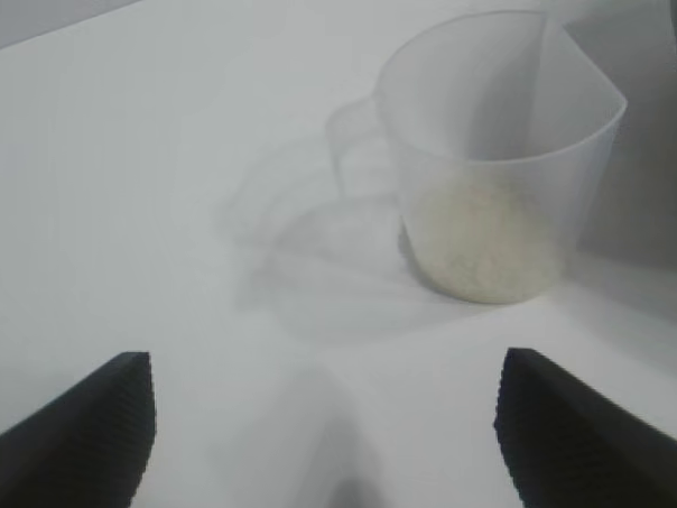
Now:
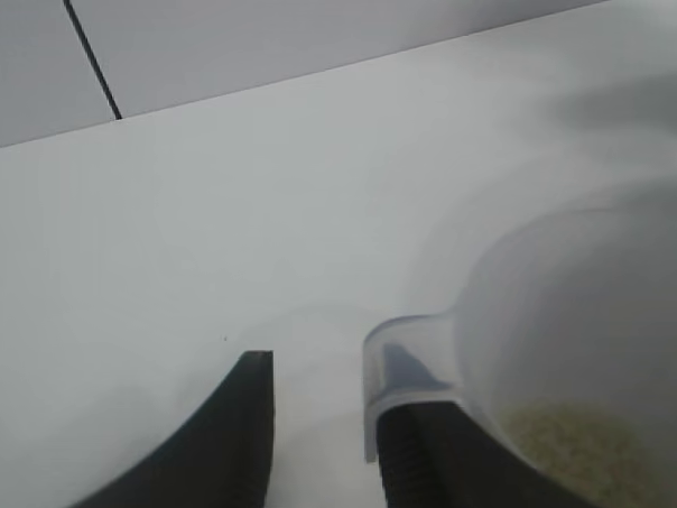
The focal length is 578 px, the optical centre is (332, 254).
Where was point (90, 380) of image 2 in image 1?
[197, 151]
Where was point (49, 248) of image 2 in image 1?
[144, 77]
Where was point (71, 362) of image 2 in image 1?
[181, 143]
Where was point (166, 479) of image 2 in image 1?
on the gripper
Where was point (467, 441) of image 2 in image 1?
on the gripper
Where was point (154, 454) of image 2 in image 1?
on the gripper
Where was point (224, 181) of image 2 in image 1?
[270, 16]
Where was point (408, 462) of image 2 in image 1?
on the gripper
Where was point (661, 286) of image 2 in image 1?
[605, 45]
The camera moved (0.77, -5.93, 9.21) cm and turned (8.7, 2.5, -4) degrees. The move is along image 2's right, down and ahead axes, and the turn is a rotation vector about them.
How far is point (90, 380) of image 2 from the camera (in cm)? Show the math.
In image 1: (197, 151)
Lens distortion: small
With the camera's turn undone = (197, 151) rotated by (-8.7, -2.5, 4) degrees = (177, 229)
Shift in y = 229 − 380 = -151 px
Pixels from centre = 229 − 254 = -25 px
Depth = (focal length × move down − pixels from centre × move ahead) / shift = (578 × (-5.93) − (-25) × 9.21) / (-151) = (-3427.54 − (-230.25)) / (-151) = -3197.29 / (-151) = 21.2 cm
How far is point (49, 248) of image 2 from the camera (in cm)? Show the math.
In image 1: (144, 77)
Lens distortion: small
With the camera's turn undone = (144, 77) rotated by (-8.7, -2.5, 4) degrees = (133, 154)
Shift in y = 154 − 248 = -94 px
Pixels from centre = 154 − 254 = -100 px
Depth = (focal length × move down − pixels from centre × move ahead) / shift = (578 × (-5.93) − (-100) × 9.21) / (-94) = (-3427.54 − (-921)) / (-94) = -2506.54 / (-94) = 26.7 cm
